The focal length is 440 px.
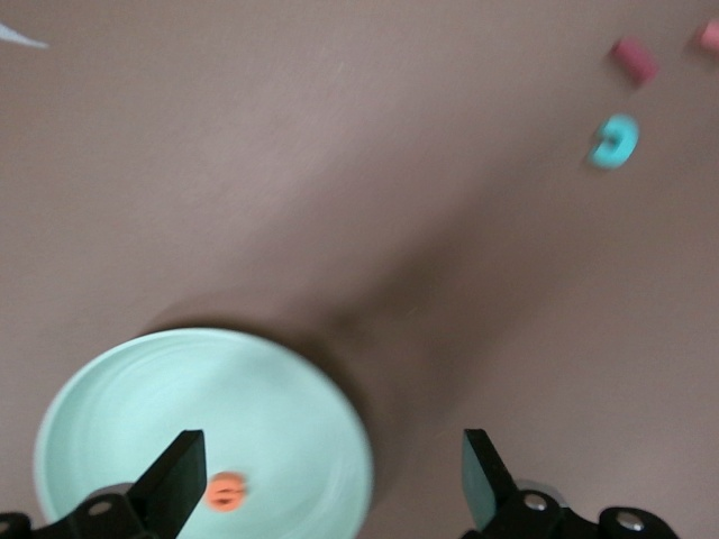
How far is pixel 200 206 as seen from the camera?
250mm

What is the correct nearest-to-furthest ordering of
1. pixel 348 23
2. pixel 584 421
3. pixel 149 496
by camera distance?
pixel 149 496 < pixel 348 23 < pixel 584 421

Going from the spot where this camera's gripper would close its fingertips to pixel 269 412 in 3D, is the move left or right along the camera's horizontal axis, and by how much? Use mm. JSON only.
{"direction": "left", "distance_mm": 48}

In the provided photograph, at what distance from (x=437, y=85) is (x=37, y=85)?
0.217m

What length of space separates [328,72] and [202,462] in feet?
0.656

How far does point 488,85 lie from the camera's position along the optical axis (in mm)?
244

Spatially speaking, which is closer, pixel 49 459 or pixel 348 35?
pixel 348 35

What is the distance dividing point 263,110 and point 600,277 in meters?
0.226

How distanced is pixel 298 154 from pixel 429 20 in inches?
4.01

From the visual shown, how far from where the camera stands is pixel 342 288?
0.264 metres

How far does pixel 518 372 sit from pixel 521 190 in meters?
0.116

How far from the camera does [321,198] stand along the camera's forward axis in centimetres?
25.2

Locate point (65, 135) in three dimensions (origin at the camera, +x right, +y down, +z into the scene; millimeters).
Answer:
(-164, -77, 238)

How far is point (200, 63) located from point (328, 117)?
74 mm

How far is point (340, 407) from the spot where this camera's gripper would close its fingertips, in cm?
9.3

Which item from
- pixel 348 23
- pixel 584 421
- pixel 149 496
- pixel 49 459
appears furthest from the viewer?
pixel 584 421

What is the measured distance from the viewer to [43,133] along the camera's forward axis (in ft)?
0.778

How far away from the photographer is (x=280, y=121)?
24.2 centimetres

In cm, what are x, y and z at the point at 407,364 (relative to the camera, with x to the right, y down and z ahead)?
(2.8, 5.7, 27.6)

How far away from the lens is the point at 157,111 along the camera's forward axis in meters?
0.238

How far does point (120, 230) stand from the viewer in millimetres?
250

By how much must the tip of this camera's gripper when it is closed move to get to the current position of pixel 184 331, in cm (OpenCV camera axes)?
(-8.8, -3.1, 7.5)

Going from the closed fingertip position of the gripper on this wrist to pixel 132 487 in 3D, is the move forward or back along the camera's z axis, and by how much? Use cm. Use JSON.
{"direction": "back", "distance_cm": 5.0}

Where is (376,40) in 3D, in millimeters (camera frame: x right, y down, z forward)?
(8, -127, 236)

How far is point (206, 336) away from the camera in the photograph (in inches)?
9.60

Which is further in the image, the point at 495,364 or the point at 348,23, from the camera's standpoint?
the point at 495,364
